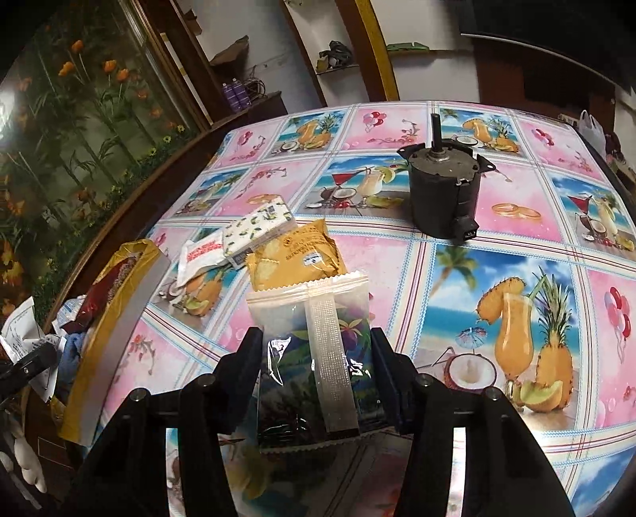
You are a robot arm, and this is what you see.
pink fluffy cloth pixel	Not in the image
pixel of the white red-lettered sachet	(201, 255)
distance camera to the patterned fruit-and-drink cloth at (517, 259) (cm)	13.9
